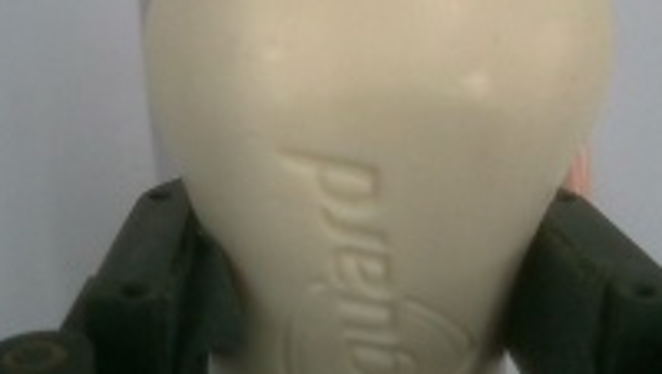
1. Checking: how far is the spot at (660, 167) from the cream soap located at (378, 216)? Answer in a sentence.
The vector from the spot at (660, 167) to the cream soap located at (378, 216) has a length of 14.7 centimeters.
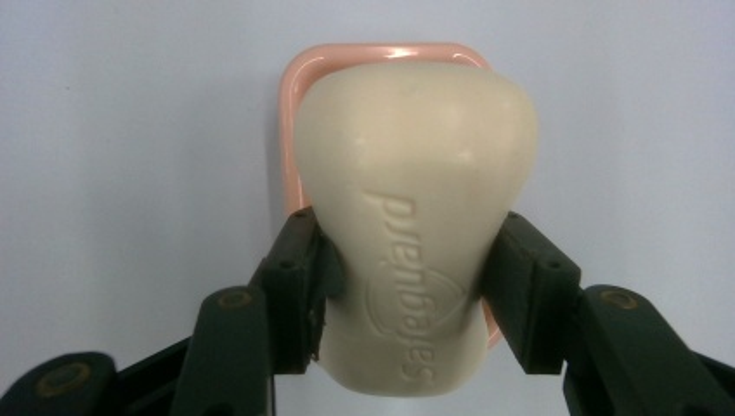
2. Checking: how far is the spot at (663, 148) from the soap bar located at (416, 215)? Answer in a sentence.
The vector from the spot at (663, 148) to the soap bar located at (416, 215) has a length of 19.1 centimeters.
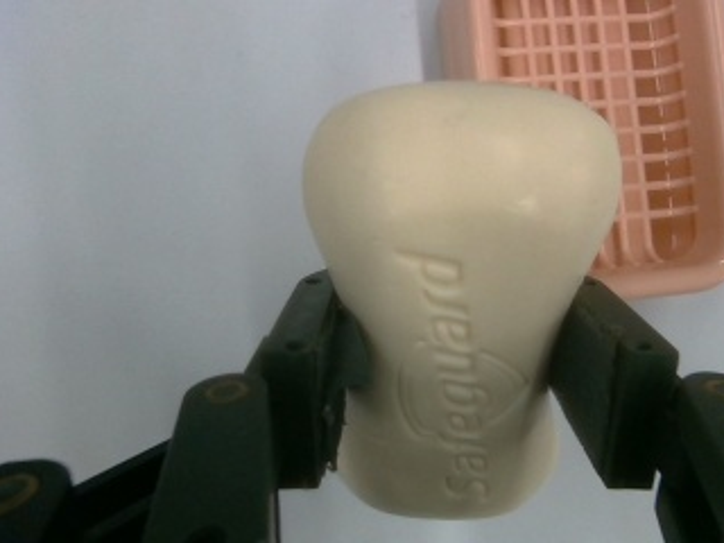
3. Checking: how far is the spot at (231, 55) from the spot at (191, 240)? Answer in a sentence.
The vector from the spot at (231, 55) to the spot at (191, 240) has a length of 6.4 centimeters.
